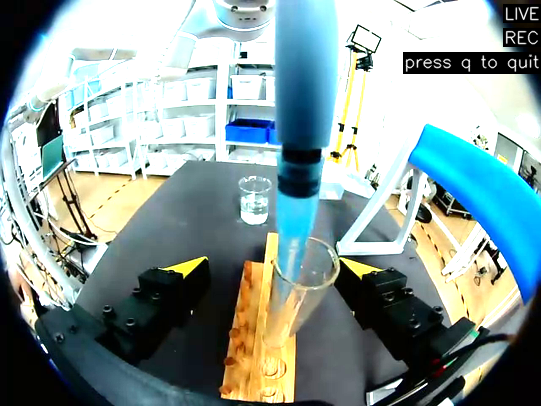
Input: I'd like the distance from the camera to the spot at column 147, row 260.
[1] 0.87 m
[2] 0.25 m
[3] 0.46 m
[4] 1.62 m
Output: [2]
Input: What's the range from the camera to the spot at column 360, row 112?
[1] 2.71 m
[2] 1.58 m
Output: [2]
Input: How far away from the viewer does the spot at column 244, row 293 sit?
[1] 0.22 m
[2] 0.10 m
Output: [1]
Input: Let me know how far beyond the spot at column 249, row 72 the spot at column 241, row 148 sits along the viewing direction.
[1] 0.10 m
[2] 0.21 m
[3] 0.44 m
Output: [3]
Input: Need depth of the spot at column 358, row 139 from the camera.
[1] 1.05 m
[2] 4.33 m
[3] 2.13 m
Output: [3]
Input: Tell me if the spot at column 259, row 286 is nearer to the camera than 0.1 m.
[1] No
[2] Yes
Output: [1]
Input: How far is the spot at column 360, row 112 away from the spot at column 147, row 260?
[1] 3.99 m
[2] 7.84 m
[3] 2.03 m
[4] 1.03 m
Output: [3]
